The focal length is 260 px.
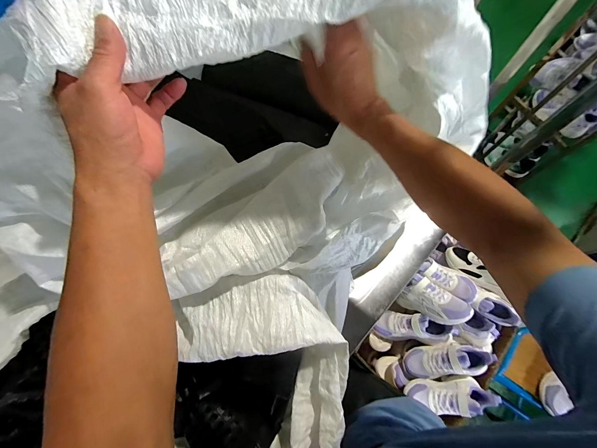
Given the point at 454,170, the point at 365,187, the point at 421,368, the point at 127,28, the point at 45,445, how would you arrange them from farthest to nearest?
1. the point at 421,368
2. the point at 365,187
3. the point at 454,170
4. the point at 127,28
5. the point at 45,445

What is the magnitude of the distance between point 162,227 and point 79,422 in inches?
9.17

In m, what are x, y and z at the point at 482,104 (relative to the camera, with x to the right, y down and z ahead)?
(0.311, -0.201, 0.442)

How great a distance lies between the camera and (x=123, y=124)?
21.0 cm

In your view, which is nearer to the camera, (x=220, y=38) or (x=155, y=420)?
(x=155, y=420)

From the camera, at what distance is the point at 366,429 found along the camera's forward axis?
0.481 meters

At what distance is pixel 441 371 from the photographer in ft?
2.472

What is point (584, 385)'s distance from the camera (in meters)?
0.203

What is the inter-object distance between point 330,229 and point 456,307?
0.539 metres

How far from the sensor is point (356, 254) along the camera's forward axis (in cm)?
44.3

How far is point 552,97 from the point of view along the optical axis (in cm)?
106.5

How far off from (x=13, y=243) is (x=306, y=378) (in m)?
0.445

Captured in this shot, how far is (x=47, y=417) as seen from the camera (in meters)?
0.171

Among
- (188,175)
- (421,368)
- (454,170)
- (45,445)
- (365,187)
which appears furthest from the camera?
(421,368)

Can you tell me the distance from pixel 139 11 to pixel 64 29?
6.0 cm

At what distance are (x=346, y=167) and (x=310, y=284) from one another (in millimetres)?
211

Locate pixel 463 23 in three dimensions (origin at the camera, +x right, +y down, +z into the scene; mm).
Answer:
(168, -204, 267)

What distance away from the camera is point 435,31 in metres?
0.274

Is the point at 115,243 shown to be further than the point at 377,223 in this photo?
No

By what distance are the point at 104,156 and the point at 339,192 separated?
34.1cm

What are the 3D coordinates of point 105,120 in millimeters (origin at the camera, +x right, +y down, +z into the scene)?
(-148, -79, 200)

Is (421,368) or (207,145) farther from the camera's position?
(421,368)

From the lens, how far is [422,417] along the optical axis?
1.620 feet
